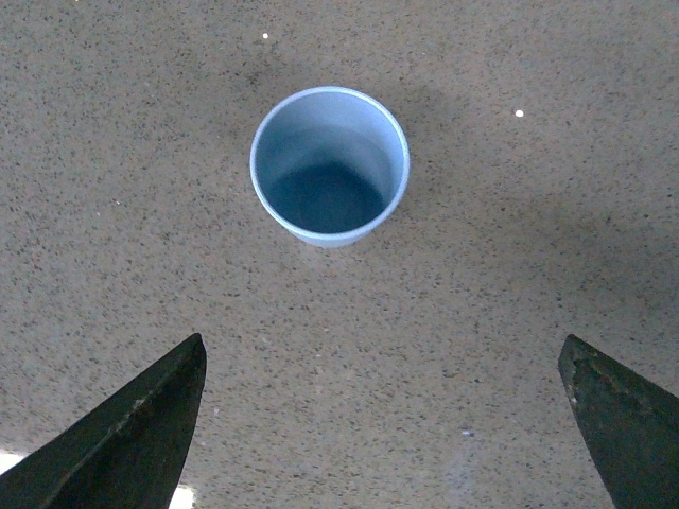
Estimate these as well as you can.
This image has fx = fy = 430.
How much approach distance remains between the fingertips and the cup at <329, 154>?
A: 40.9 centimetres B: 20.2 centimetres C: 82.7 centimetres
Answer: B: 20.2 centimetres
Are you pointing at the cup at <329, 154> closely enough that the miss is under 0.77 centimetres?
A: No B: Yes
Answer: A: No
